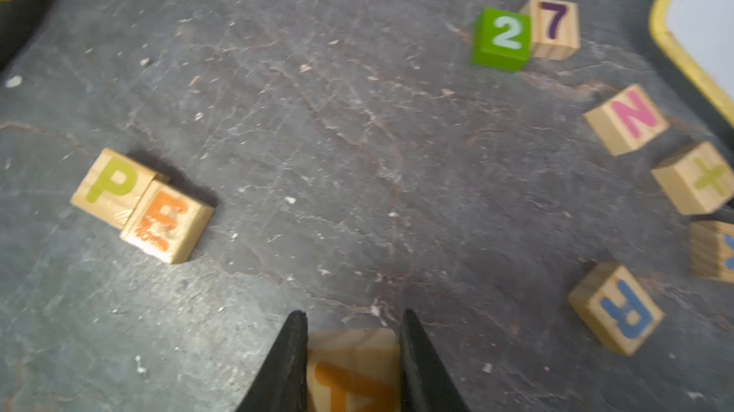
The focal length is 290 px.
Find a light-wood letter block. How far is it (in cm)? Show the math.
Pixel: (609, 299)
Endpoints: (591, 329), (641, 287)
Apparent span = sqrt((641 - 591)^2 + (329 - 287)^2) = 65 px
Actual span: about 3.2 cm
Distance from the camera = focal length * actual span / apparent span = 290 * 3.2 / 65 = 14.3 cm
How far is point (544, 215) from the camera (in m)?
0.17
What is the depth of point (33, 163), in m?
0.16
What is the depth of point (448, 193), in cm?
16.8
